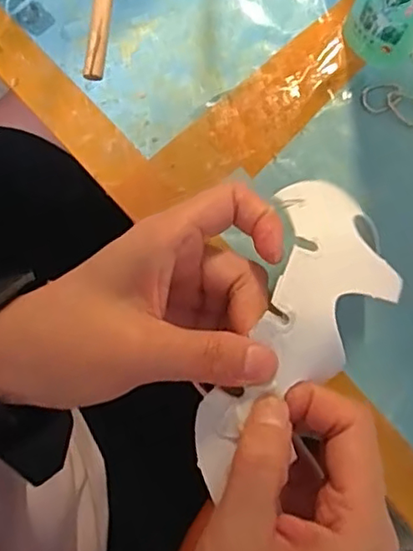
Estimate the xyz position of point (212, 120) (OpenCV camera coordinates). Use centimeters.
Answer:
(0.4, -10.3, 36.6)

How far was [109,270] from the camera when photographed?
229 mm

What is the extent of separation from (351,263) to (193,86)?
0.18 meters

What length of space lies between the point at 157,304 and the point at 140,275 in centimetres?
1.4

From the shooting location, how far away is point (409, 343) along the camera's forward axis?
352mm

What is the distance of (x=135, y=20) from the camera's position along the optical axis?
14.61 inches

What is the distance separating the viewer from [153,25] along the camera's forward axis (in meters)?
0.37

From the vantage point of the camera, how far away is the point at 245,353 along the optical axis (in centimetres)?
23.5

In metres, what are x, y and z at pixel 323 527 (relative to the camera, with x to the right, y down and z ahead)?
(0.042, 0.086, 0.221)

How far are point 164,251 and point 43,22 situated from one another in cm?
23.8

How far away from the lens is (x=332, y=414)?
0.23 metres

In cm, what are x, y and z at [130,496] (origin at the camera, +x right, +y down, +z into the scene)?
(-6.1, 17.5, 51.8)

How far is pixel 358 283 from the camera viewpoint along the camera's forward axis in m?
0.25

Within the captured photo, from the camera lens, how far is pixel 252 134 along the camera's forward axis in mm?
364

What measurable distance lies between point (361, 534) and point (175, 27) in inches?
12.15

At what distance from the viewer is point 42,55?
369 mm
